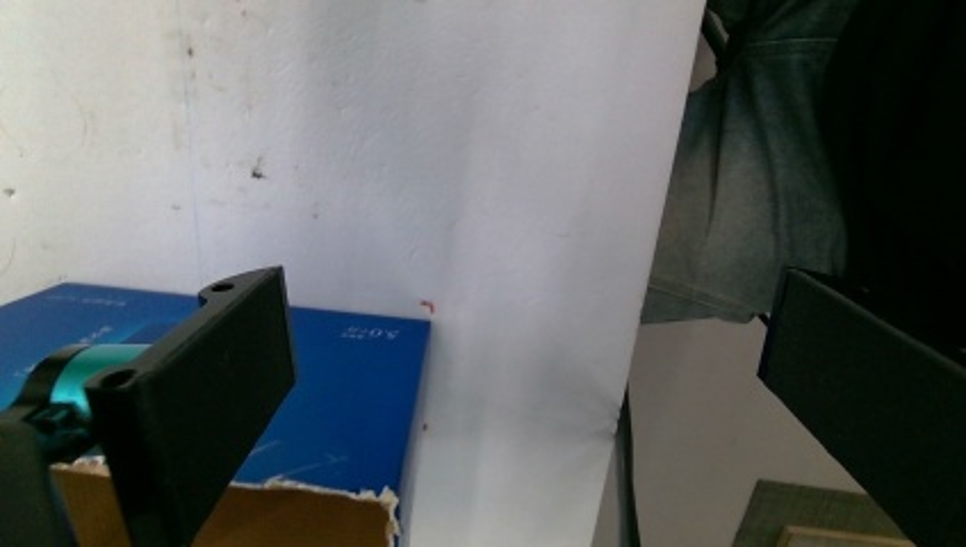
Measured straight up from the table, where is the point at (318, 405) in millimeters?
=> Around 115 millimetres.
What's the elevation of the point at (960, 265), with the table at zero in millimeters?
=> Around 23 millimetres.
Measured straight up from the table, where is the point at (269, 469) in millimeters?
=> Around 161 millimetres.
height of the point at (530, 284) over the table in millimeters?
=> Around 0 millimetres.
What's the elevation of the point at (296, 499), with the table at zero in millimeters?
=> Around 170 millimetres.
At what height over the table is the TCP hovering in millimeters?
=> Around 213 millimetres.
